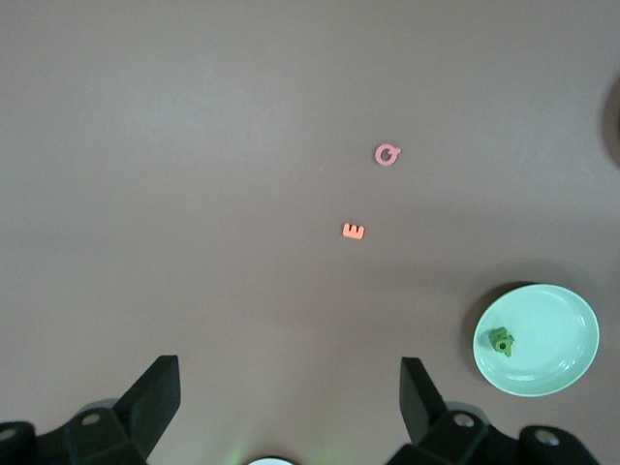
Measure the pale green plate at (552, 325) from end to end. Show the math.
Real size ≈ 19.5 cm
Edge pixels: (474, 340), (598, 340)
Size in the image = 598 - 474 = 124 px
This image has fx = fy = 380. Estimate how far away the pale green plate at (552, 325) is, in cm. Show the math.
Depth = focal length × real size / size in the image = 380 × 19.5 / 124 = 59.8 cm
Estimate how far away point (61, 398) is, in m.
0.710
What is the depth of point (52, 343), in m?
0.687
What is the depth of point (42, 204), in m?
0.635
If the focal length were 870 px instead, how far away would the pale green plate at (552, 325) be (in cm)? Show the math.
Depth = focal length × real size / size in the image = 870 × 19.5 / 124 = 136.8 cm
